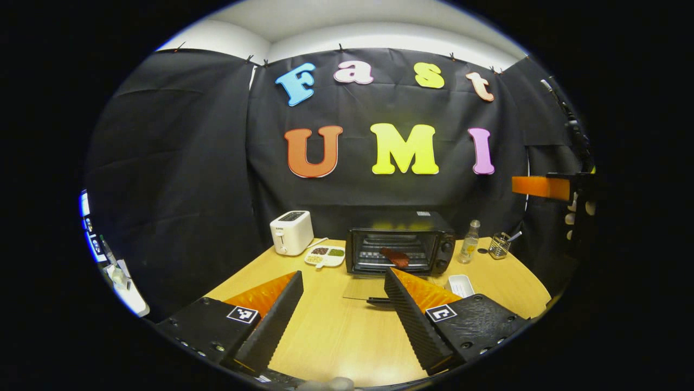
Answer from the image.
In the depth comparison of the black electric oven @ (403,246) and the bottle @ (469,241), the closer one is the bottle.
From the white toaster @ (291,232) to the bottle @ (469,241) it is 25 inches.
In this photo, of the white tray @ (461,283) and the spot at pixel (351,103), the more distant one is the spot at pixel (351,103).
In camera coordinates, the spot at pixel (307,269) has a depth of 22 inches.
